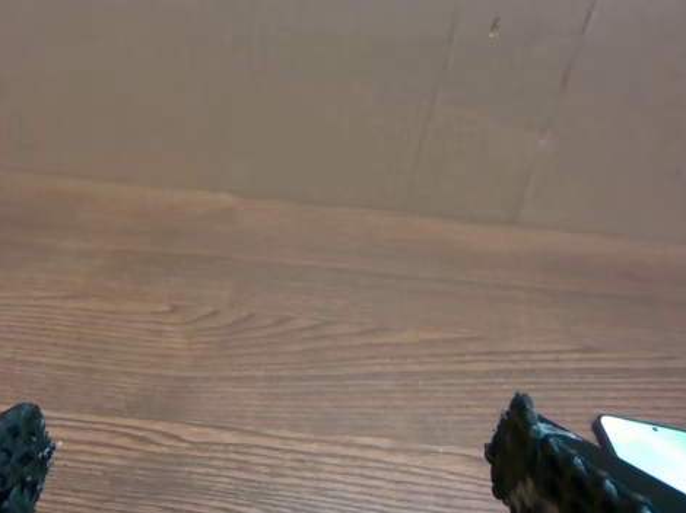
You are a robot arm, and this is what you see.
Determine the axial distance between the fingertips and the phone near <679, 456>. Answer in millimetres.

148

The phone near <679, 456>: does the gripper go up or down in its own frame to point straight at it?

down

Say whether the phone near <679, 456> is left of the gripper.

Nope.

